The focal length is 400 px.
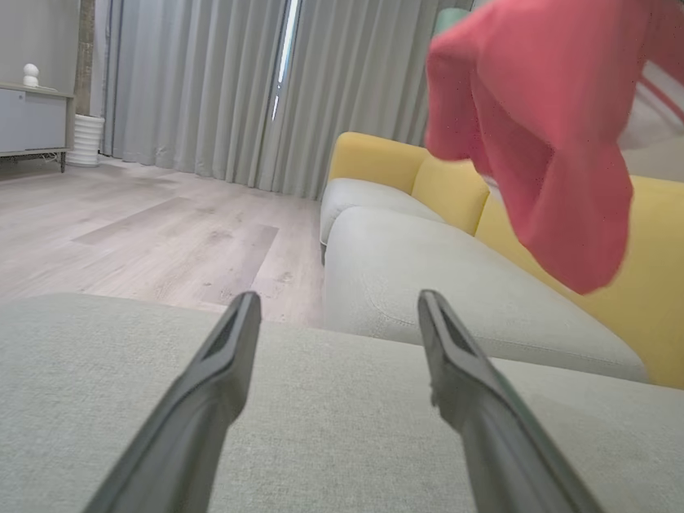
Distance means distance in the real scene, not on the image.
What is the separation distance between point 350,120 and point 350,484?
3.549 metres

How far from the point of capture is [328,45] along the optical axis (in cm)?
337.6

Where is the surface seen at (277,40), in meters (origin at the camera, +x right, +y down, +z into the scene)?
(-0.533, -1.787, 3.343)

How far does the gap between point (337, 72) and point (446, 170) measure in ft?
5.677

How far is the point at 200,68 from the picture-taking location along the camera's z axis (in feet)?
11.011

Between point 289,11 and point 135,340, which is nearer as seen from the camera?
point 135,340

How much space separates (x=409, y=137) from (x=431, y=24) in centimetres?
91.0

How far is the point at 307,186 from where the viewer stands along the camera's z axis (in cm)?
365.8

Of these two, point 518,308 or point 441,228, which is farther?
point 441,228

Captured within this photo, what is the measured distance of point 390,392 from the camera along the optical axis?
357mm

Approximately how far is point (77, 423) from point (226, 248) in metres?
1.630

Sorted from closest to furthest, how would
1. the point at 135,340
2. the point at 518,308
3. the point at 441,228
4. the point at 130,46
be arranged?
the point at 135,340 < the point at 518,308 < the point at 441,228 < the point at 130,46

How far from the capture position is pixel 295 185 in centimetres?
364.7

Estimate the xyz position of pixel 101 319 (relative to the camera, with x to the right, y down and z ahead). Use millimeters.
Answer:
(-239, 63, 388)

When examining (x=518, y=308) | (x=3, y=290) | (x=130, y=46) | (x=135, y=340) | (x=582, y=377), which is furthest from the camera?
(x=130, y=46)

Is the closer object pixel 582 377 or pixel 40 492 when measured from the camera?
pixel 40 492

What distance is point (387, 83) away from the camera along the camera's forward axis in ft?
11.428

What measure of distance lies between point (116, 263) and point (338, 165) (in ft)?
5.846

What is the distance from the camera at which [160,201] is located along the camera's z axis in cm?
234.8

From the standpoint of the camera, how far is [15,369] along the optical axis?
11.45 inches

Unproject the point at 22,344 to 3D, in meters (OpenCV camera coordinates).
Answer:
(-0.269, 0.074, 0.322)

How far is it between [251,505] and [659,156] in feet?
5.075

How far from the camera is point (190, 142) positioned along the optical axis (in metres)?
3.493
